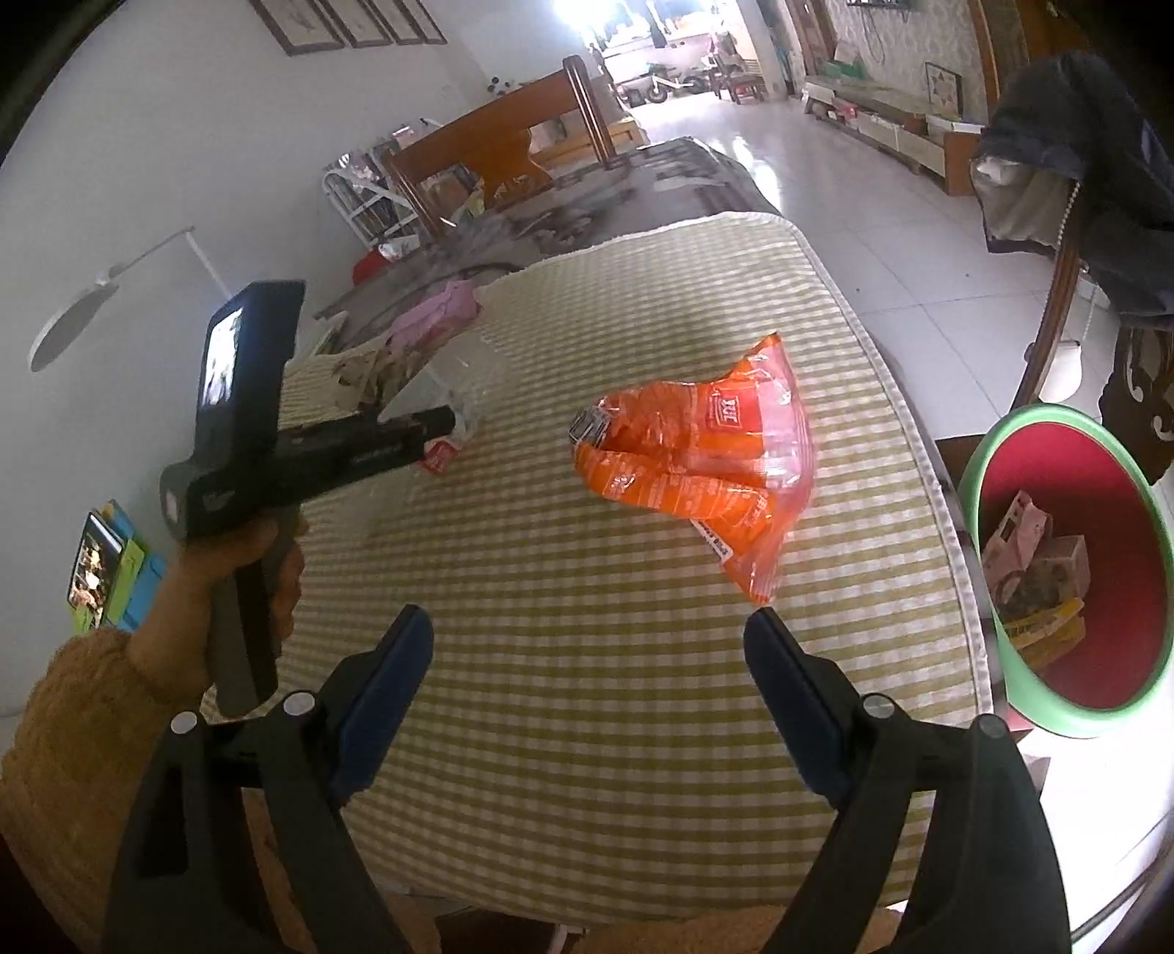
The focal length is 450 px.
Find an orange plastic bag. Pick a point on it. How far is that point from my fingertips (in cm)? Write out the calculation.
Where the fingertips would meet: at (591, 619), depth ≈ 12.9 cm
Orange plastic bag: at (723, 455), depth ≈ 18.8 cm
Ahead = object depth - fingertip depth = 18.8 - 12.9 = 5.9 cm
Right of the fingertips ≈ 5.7 cm
Down from the fingertips ≈ -5.3 cm
Total distance = √(ahead² + right² + down²) = √(5.9² + 5.7² + (-5.3)²) = 9.8 cm
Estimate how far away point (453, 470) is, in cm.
30.6
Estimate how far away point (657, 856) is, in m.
0.136
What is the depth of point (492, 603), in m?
0.235
